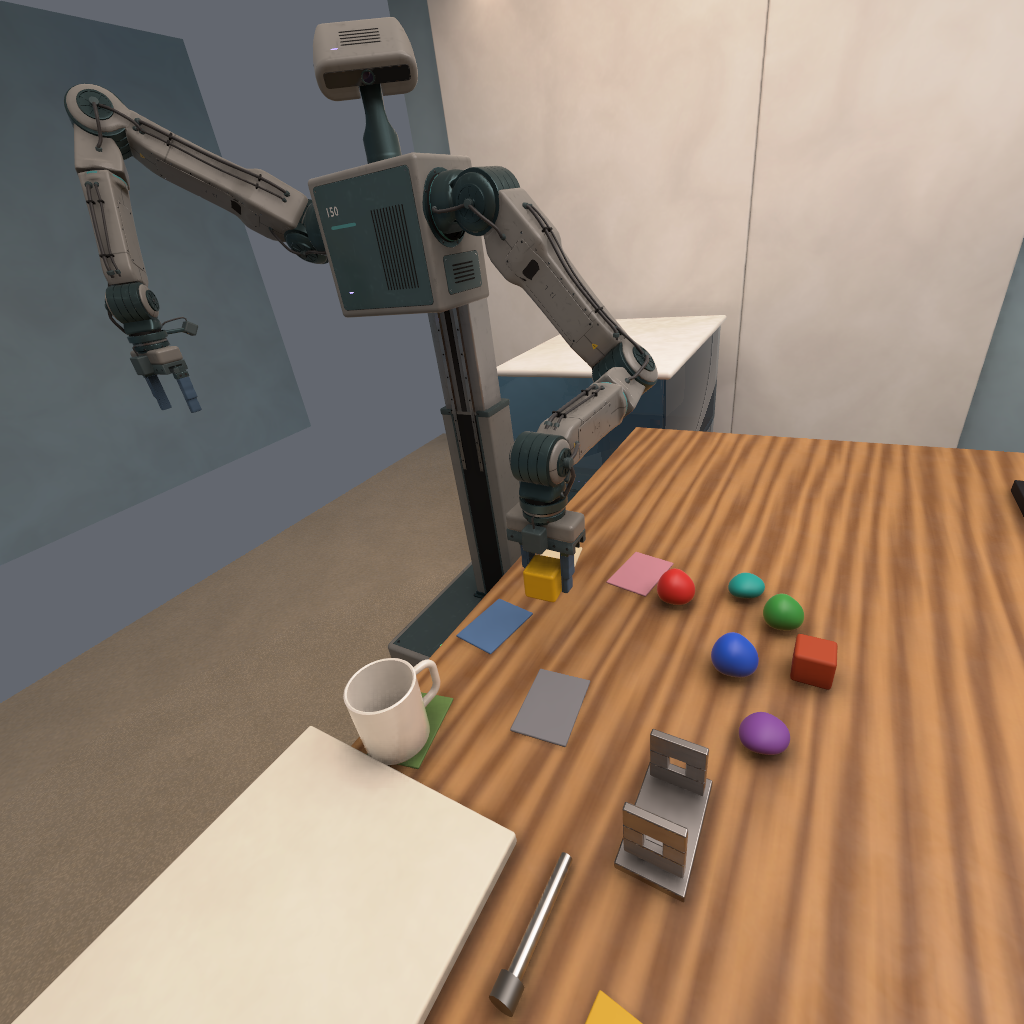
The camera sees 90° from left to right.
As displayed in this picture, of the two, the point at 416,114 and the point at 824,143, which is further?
the point at 416,114

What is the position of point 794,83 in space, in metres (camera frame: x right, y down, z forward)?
(1.023, -1.551, 1.838)

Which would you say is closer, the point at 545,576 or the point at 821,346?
the point at 545,576

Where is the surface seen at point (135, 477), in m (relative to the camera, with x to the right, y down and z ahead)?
(-2.595, -0.238, 3.498)

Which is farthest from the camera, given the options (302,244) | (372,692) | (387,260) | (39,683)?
(39,683)

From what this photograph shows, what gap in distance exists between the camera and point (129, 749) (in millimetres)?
1671

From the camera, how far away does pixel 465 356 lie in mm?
1291

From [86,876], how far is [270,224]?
66.98 inches

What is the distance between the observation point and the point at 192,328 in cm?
109.3

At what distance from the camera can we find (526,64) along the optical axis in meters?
2.22

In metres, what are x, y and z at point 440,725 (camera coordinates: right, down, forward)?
(-0.097, 0.291, 0.692)

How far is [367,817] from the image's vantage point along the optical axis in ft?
1.89

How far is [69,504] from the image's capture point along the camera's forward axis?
126.17 inches

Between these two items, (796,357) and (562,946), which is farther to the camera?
(796,357)

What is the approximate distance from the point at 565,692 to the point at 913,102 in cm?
231.2

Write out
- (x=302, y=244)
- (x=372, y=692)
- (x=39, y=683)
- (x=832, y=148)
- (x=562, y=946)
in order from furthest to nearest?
1. (x=39, y=683)
2. (x=832, y=148)
3. (x=302, y=244)
4. (x=372, y=692)
5. (x=562, y=946)

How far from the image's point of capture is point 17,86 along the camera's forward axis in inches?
108.00

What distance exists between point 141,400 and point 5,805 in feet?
8.92

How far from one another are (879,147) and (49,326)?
13.839ft

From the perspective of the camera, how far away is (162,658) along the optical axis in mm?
2053

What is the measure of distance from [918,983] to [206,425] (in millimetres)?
4469

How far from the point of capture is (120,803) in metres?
1.50

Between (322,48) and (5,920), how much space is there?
2069 millimetres
